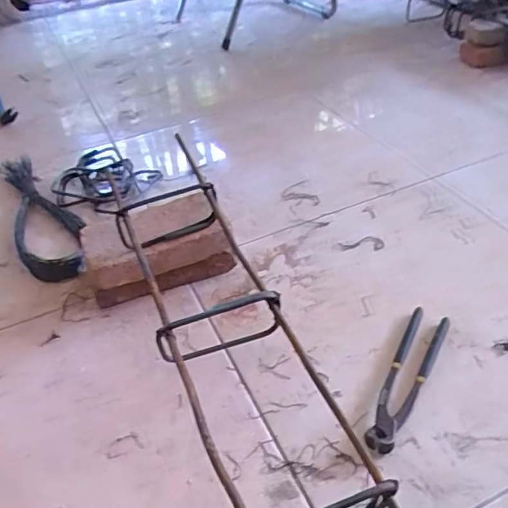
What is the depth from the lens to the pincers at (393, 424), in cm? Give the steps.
Edges: (445, 316), (387, 453)
Actual span parallel to the image plane ≈ 18.3 cm
Span in pixels = √((445 − 387)² + (453 − 316)²) = 149 px
Focal length ≈ 510 px
Depth = focal length × actual span ÷ span in pixels = 510 × 18.3 ÷ 149 = 62.6 cm
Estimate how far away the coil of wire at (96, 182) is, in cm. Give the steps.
Edges: (51, 190), (162, 174)
Actual span parallel to the image plane ≈ 22.9 cm
Span in pixels = √((162 − 51)² + (190 − 174)²) = 112 px
Depth = focal length × actual span ÷ span in pixels = 510 × 22.9 ÷ 112 = 104.3 cm
